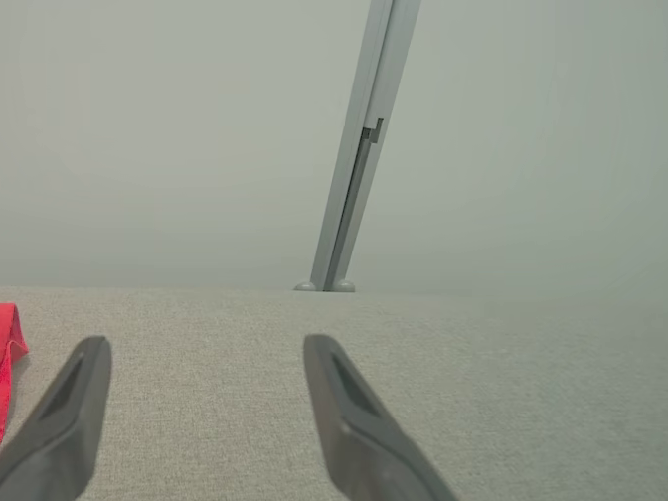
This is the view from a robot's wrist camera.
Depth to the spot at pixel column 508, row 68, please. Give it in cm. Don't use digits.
eighty-one centimetres
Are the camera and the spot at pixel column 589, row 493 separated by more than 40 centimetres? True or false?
false
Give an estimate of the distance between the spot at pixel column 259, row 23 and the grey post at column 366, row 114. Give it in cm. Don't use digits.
twenty centimetres
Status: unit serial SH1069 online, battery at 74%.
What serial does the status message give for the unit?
The unit's serial is SH1069.
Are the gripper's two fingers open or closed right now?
Open, with nothing between them.
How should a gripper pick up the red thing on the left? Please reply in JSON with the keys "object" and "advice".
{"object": "red item at the left edge", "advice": "Move left to bring it fully into view first, then close the fingers gently on a raised part and lift slowly."}
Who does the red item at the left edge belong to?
The photo doesn't show who owns the red item, so I can't tell.
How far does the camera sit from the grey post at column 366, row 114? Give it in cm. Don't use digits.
seventy-seven centimetres
